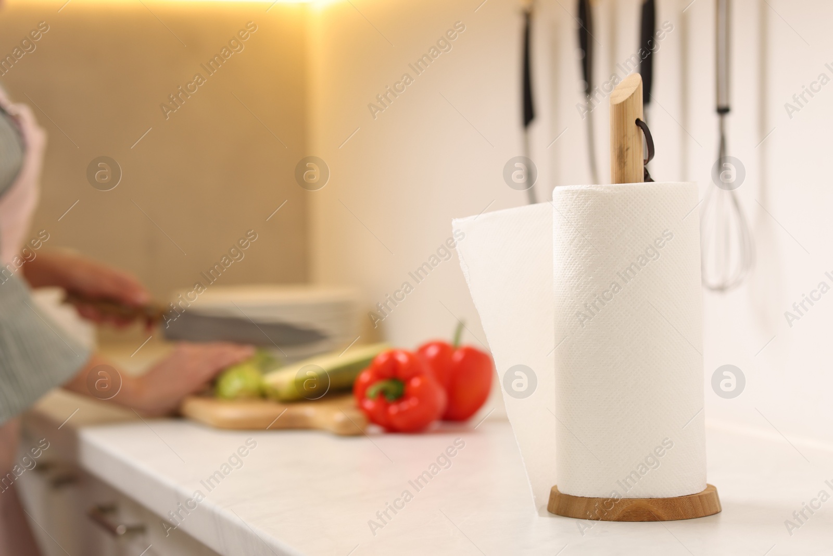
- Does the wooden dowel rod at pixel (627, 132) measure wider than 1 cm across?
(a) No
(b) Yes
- (b) Yes
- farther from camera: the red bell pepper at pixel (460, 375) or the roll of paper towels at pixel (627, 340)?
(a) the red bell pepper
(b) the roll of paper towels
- (a) the red bell pepper
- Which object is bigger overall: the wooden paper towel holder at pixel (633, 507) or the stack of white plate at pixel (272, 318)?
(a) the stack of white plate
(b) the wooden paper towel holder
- (b) the wooden paper towel holder
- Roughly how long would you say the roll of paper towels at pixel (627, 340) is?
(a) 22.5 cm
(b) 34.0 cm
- (a) 22.5 cm
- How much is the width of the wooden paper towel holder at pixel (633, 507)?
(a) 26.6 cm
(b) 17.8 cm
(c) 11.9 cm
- (c) 11.9 cm
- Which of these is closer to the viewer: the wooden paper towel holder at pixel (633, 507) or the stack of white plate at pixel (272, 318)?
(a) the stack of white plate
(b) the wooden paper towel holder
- (b) the wooden paper towel holder
